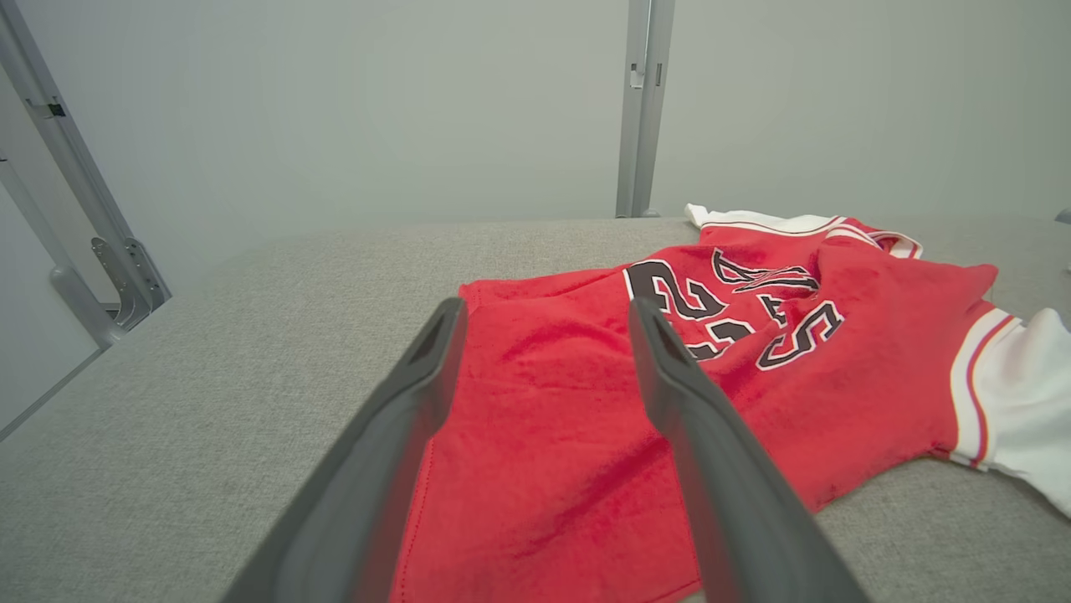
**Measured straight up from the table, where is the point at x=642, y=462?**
Approx. 0.6 inches.

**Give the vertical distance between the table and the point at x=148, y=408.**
Approx. 0.0 inches.

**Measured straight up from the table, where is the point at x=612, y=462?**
Approx. 0.9 inches.

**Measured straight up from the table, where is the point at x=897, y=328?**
Approx. 1.2 inches.

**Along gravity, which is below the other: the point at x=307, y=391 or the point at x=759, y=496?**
The point at x=307, y=391.

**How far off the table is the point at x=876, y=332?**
Approx. 1.3 inches.

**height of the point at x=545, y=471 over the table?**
Approx. 0.8 inches.

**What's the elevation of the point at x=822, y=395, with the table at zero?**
Approx. 0.8 inches.

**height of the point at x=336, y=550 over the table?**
Approx. 5.2 inches.

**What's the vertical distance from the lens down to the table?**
Approx. 7.6 inches.

